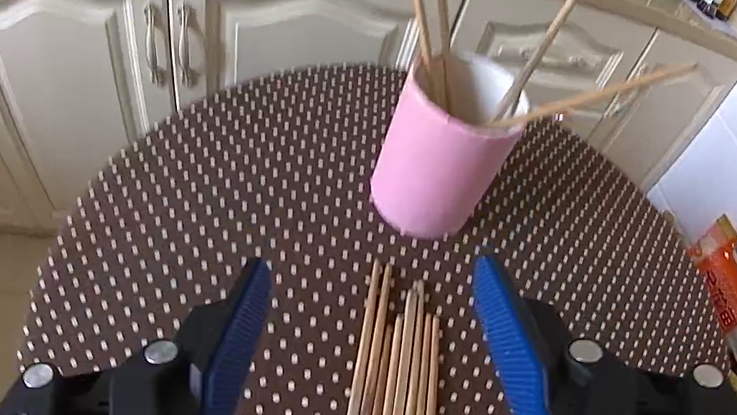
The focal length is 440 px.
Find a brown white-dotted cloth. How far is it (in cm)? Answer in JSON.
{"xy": [261, 170], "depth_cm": 32.6}
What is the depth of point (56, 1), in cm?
46.4
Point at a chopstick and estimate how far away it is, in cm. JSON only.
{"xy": [508, 102], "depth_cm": 27.4}
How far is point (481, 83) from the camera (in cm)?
29.4
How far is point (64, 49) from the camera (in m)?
0.52
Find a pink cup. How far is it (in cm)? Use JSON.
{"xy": [436, 167], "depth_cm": 26.5}
